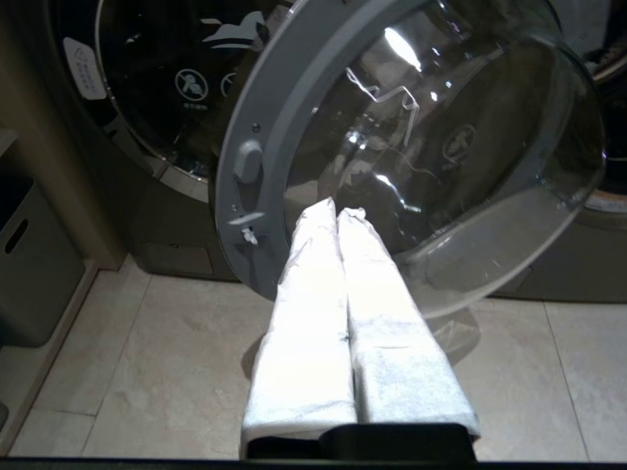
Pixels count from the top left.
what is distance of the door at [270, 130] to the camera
0.387 metres or so.
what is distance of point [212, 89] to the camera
0.697 metres or so.
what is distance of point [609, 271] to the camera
0.999 metres or so.
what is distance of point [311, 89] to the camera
0.375 metres or so.
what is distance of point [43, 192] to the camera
0.886 metres or so.
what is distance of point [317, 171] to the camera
0.430 metres or so.
